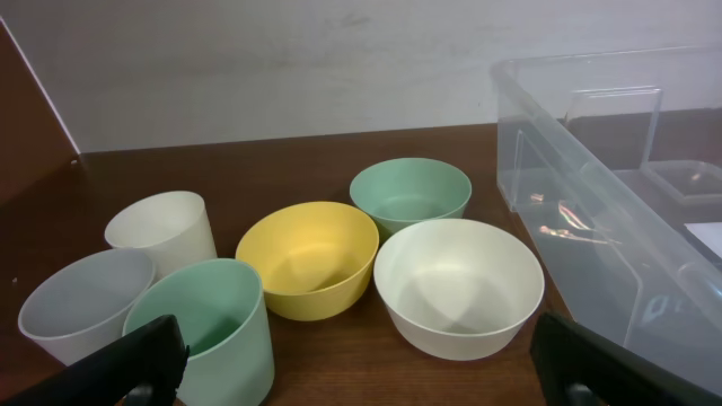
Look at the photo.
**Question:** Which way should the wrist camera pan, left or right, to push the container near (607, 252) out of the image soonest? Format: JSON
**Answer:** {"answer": "left"}

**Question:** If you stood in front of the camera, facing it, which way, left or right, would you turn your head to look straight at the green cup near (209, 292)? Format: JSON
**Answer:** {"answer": "right"}

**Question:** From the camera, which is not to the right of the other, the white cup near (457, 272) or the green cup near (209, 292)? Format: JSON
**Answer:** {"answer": "the green cup"}

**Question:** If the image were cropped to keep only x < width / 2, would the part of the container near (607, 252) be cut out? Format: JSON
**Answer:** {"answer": "yes"}

